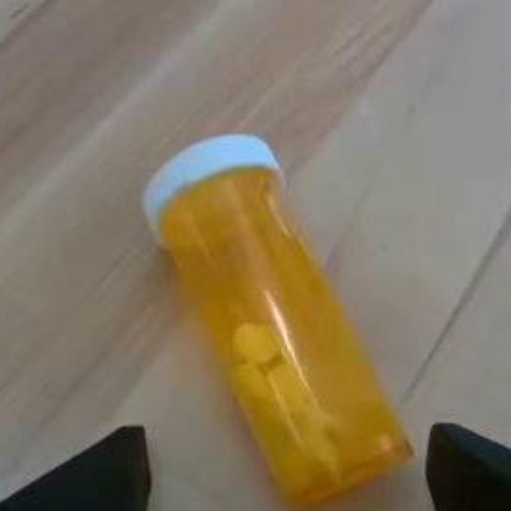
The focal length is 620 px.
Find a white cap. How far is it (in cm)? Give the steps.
Location: (226, 152)
Opposite edges: (144, 206), (269, 146)
Apparent span = √((269 - 144)² + (206 - 146)²) = 139 px
True span ≈ 2.4 cm
Distance from the camera = focal length × true span / apparent span = 620 × 2.4 / 139 = 10.7 cm
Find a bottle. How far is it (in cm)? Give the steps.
Location: (307, 387)
Opposite edges: (191, 149), (356, 485)
Apparent span = √((356 - 191)² + (485 - 149)²) = 374 px
True span ≈ 6.2 cm
Distance from the camera = focal length × true span / apparent span = 620 × 6.2 / 374 = 10.3 cm
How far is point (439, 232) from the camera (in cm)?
11.9
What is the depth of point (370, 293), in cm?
11.2
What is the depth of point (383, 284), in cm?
11.3
